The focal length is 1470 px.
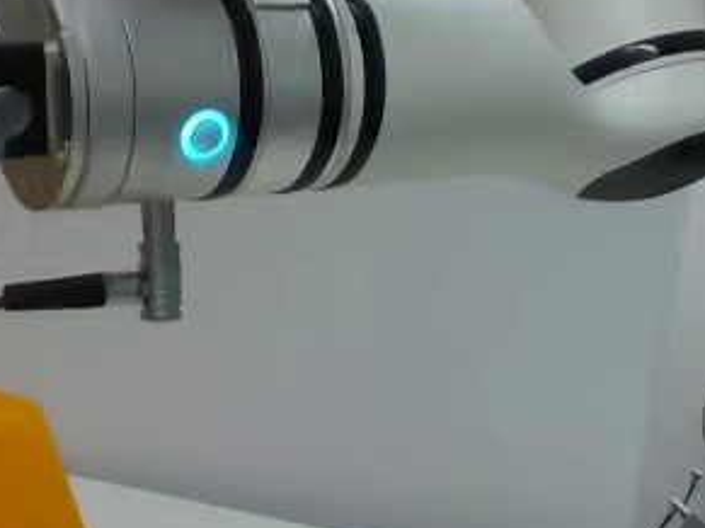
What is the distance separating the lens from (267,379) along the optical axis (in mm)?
846

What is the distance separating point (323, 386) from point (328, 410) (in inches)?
0.56

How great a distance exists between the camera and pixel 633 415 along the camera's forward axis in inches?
32.42

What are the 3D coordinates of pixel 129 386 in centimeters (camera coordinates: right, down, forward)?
(-13.1, 7.2, 85.7)

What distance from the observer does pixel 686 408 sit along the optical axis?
100.62 inches

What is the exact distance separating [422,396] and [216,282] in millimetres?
135

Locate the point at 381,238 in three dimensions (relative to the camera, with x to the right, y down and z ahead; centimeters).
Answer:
(1.6, -1.4, 83.1)

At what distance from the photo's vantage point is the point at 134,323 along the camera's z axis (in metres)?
0.854

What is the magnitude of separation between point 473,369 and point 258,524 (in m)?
0.148

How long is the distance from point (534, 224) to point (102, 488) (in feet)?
0.936

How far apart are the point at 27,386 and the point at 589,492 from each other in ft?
1.086

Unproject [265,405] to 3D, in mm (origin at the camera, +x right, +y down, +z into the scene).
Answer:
(-50, 82, 848)

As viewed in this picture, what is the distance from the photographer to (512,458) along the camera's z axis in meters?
0.833

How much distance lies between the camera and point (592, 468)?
0.829 m

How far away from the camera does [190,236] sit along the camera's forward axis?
0.844 metres

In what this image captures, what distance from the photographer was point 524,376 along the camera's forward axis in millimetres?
828

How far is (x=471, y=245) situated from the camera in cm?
82.5
